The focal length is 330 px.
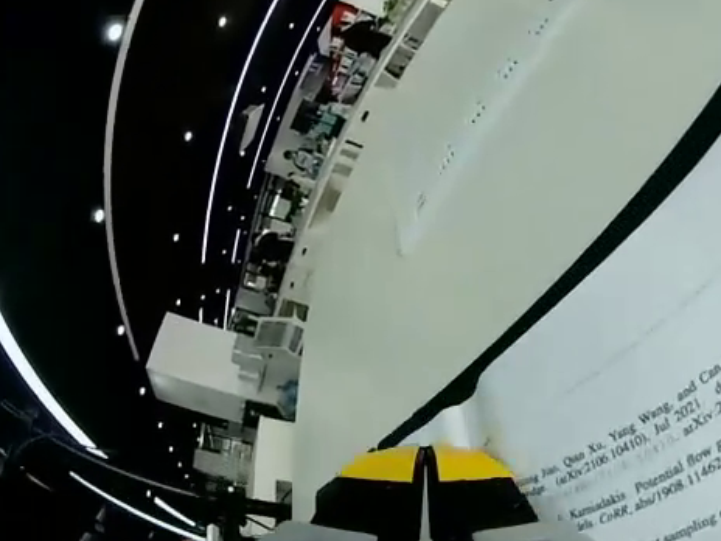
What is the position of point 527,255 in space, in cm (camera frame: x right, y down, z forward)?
(6.7, -0.7, 12.1)

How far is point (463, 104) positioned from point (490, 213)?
142 mm

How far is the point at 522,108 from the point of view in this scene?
0.508 ft

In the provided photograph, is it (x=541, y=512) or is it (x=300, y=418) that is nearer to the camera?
(x=541, y=512)

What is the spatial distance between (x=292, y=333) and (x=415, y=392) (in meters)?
3.032

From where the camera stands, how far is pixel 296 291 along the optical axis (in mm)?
2790

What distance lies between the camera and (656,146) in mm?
67

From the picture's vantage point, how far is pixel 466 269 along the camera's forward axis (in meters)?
0.163

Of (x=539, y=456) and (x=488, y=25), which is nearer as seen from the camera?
(x=539, y=456)

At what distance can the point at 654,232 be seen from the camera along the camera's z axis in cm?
5.8

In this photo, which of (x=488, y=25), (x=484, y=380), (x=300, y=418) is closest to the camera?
(x=484, y=380)

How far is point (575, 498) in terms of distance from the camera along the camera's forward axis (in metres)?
0.052

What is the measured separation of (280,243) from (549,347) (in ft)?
15.772

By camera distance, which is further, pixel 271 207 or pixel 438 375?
pixel 271 207

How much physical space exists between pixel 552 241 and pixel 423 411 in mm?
107

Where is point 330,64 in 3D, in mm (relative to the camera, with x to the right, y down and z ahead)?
(-564, -3002, 4112)

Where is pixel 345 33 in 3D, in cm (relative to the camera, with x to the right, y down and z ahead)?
(-33.1, -299.7, 336.6)

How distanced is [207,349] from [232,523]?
13.777 ft

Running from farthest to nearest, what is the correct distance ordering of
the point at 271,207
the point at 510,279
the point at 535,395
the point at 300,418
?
the point at 271,207, the point at 300,418, the point at 510,279, the point at 535,395

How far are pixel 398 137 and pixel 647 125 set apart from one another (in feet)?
1.292

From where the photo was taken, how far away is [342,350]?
35.9 cm

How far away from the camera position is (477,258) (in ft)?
0.512

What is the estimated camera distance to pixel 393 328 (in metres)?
0.233
